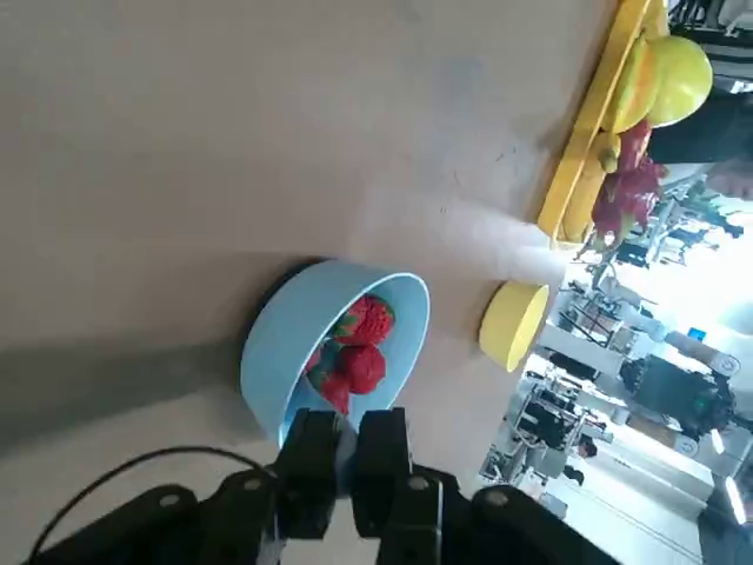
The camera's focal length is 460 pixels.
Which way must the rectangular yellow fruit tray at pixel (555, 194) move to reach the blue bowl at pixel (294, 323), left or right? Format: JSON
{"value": "left"}
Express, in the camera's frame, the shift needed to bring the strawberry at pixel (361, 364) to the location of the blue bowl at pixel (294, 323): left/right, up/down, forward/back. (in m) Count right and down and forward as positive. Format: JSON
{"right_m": -0.027, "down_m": -0.028, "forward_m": -0.059}
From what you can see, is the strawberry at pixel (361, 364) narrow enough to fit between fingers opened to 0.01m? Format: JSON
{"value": false}
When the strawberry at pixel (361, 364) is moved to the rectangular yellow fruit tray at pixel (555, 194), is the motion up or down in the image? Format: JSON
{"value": "up"}
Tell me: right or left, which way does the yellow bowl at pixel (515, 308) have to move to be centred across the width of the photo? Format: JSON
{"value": "left"}
